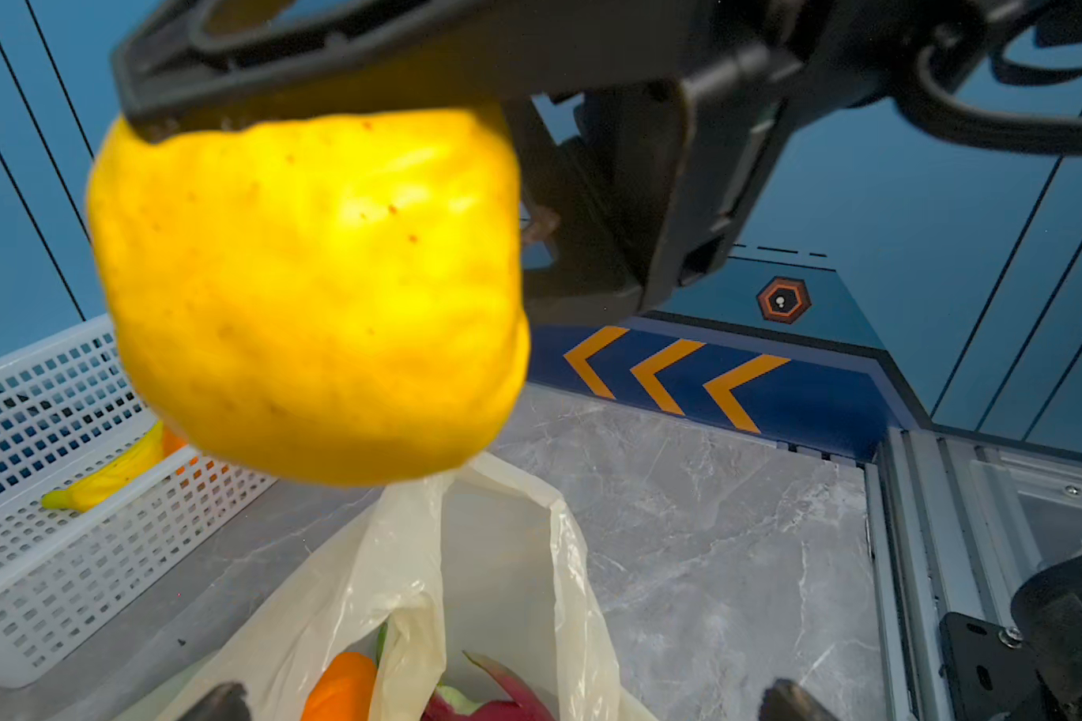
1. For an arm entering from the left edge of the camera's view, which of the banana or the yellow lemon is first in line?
the banana
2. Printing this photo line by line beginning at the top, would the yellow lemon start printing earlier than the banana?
yes
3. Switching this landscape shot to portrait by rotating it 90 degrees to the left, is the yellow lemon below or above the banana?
above
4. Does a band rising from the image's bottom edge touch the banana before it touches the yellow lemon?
yes
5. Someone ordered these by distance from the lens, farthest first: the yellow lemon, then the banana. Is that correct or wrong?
wrong
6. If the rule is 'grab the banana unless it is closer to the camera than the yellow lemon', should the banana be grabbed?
yes
